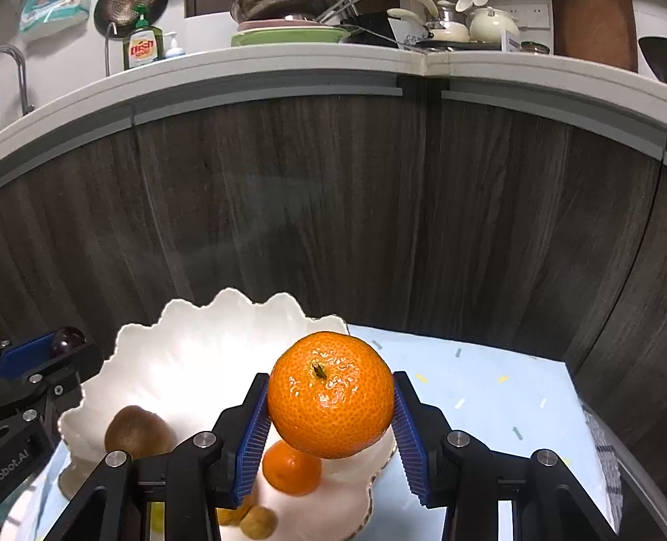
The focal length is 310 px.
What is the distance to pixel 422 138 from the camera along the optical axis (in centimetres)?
48.7

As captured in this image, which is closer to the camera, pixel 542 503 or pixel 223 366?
pixel 542 503

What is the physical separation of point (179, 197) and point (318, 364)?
377 mm

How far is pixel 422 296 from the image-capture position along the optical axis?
24.43 inches

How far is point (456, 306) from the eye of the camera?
20.58 inches

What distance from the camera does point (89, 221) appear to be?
330 mm

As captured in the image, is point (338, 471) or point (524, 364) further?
point (524, 364)

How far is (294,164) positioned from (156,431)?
1.229 ft

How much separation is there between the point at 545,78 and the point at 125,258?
585 mm

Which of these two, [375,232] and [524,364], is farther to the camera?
[375,232]

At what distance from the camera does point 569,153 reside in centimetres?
25.6

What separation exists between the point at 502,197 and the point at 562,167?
0.11 metres

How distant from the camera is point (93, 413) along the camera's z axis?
19.9 centimetres

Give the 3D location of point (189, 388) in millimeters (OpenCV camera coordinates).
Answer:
(-150, 120, 281)

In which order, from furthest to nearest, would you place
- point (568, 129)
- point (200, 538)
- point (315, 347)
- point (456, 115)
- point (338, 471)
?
1. point (456, 115)
2. point (568, 129)
3. point (338, 471)
4. point (315, 347)
5. point (200, 538)

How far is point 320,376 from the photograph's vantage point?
9.0 centimetres

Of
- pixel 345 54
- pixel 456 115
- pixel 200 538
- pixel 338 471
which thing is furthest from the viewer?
pixel 456 115

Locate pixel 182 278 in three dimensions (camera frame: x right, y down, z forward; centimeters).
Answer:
(-23.0, 0.8, 43.6)

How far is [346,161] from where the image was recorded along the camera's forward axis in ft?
1.51

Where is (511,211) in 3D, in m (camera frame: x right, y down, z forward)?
(0.237, -0.083, 0.365)

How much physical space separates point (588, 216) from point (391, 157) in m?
0.32

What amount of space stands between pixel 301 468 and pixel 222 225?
0.34 meters

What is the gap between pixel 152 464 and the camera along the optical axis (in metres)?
0.06
